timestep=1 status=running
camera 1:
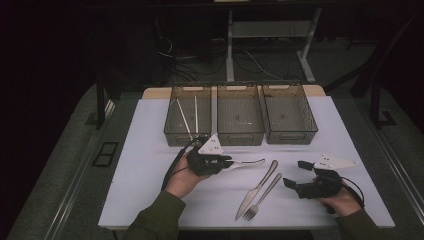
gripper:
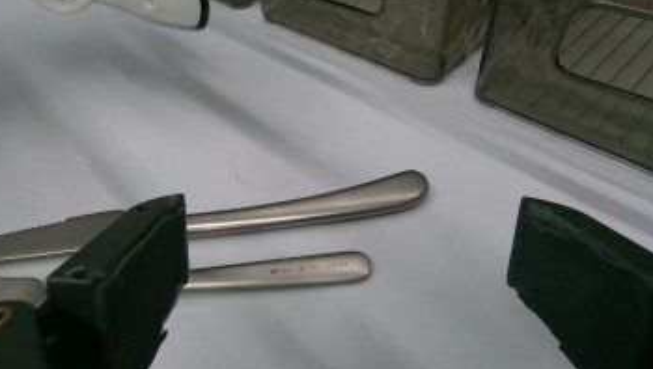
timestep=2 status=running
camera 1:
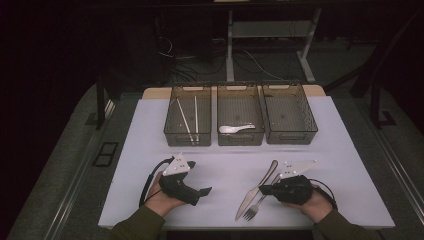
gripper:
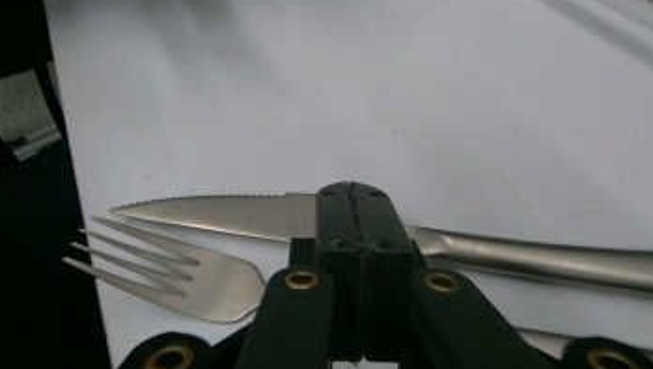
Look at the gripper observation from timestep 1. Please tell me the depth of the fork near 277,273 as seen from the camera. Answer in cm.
About 16 cm.
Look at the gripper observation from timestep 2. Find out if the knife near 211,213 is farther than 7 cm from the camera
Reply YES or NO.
YES.
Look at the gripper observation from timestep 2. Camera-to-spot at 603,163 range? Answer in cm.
About 15 cm.
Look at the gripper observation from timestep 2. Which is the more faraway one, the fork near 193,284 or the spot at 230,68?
The spot at 230,68.
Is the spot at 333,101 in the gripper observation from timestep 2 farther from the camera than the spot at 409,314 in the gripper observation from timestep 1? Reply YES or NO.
YES.
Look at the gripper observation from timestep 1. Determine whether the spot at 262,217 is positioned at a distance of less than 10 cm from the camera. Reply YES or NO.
NO.
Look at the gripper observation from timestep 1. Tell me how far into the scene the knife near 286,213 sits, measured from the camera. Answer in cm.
About 17 cm.
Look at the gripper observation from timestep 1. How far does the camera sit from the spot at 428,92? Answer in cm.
About 22 cm.
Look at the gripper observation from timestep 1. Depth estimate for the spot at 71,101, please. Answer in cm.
About 25 cm.
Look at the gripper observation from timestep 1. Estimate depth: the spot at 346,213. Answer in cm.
About 17 cm.
